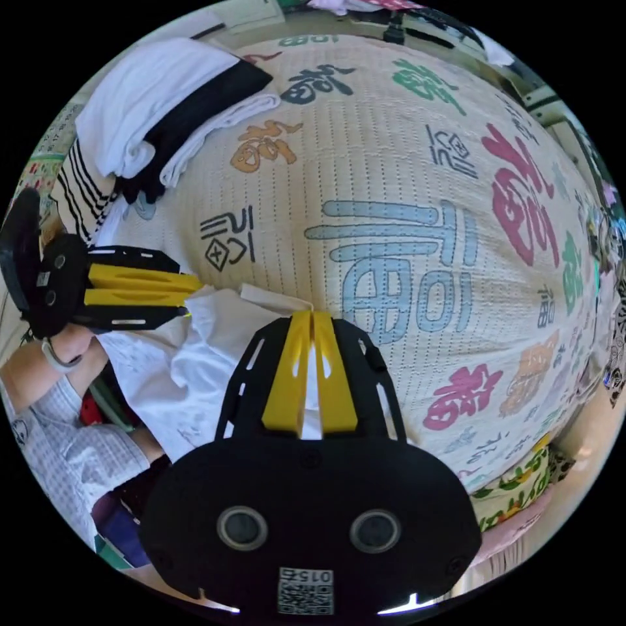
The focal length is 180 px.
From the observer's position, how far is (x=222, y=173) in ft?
0.40

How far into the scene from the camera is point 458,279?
0.13 metres

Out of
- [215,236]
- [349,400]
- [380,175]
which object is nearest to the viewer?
[349,400]

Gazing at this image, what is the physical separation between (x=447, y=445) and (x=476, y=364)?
6.07 inches

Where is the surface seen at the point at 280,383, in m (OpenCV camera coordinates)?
(-0.015, 0.027, 0.073)

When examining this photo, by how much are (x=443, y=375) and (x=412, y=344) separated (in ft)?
0.19

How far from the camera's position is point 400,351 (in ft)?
0.52

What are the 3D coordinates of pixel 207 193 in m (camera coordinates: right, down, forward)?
(-0.100, -0.116, 0.130)

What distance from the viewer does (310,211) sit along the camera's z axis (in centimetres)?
13.0

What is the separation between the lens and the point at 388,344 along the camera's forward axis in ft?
0.52

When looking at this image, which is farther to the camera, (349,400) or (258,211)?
(258,211)

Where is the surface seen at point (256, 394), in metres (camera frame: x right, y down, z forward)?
(-0.024, 0.031, 0.068)

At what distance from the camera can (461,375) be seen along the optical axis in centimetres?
16.1

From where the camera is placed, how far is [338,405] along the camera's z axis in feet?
0.21

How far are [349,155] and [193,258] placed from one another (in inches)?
6.62

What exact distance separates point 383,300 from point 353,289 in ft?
0.09

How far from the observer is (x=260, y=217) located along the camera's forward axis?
0.14m

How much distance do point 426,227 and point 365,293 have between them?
0.08 metres

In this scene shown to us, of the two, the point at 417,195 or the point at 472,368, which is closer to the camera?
the point at 417,195

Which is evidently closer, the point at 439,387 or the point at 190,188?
the point at 190,188

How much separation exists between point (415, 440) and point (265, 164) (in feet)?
1.16

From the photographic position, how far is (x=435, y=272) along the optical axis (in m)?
0.13

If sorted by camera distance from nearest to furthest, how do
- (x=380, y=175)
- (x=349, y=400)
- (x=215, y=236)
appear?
1. (x=349, y=400)
2. (x=380, y=175)
3. (x=215, y=236)
